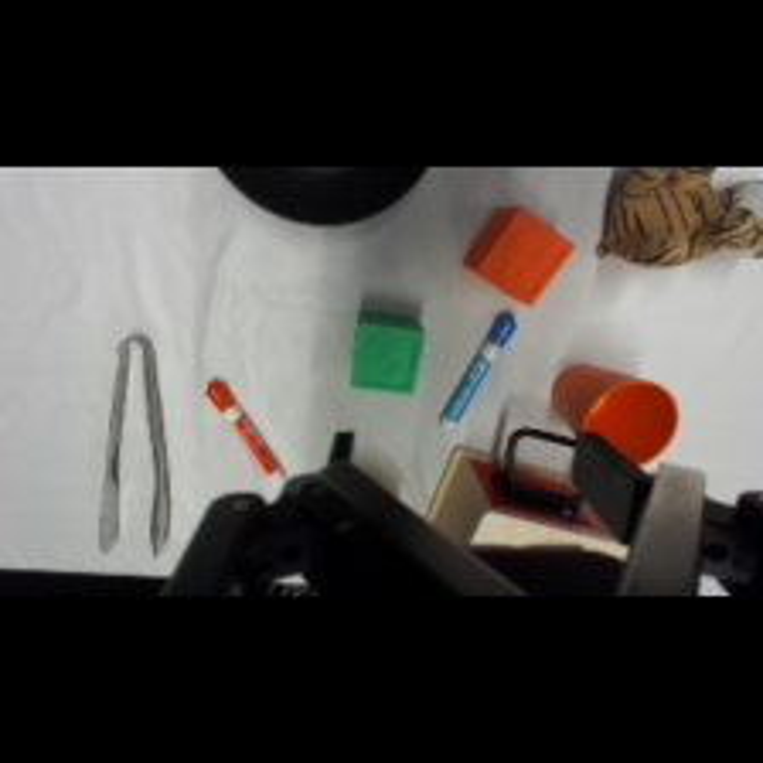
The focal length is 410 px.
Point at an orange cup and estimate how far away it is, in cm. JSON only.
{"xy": [618, 413], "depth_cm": 39.1}
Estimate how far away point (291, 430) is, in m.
0.415
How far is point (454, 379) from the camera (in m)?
0.404
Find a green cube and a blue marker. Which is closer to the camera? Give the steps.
Green cube: at (390, 349), depth ≈ 34.1 cm
Blue marker: at (478, 366), depth ≈ 38.6 cm
Depths: 34.1 < 38.6
Closer: green cube
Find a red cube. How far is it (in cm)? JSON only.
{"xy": [519, 253], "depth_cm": 31.7}
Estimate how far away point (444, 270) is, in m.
0.368
